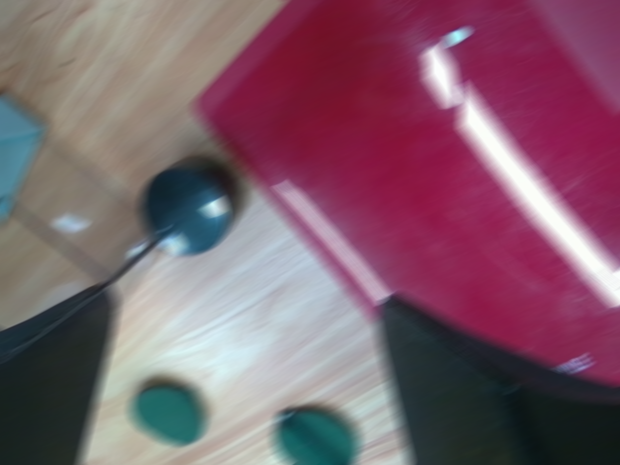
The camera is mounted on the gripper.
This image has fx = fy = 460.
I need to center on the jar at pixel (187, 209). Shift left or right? Left.
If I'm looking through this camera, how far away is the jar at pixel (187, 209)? About 22.0cm.
